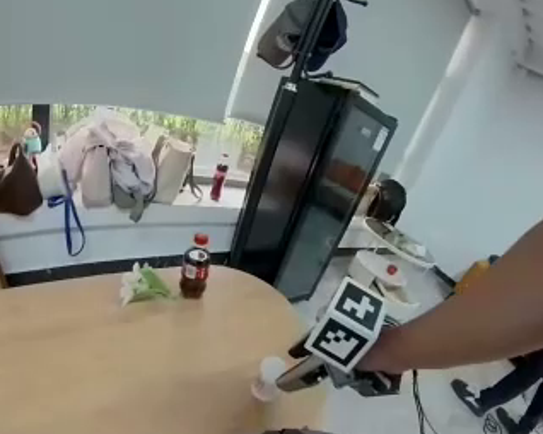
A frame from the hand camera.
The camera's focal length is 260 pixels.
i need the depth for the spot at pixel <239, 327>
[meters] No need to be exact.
about 0.54 m
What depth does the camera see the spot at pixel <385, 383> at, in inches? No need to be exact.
about 10 in
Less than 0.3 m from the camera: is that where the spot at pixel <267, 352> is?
no
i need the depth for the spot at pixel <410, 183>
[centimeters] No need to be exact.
about 236 cm
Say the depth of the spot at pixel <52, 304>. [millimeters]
about 420 mm
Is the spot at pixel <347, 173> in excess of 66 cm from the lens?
yes
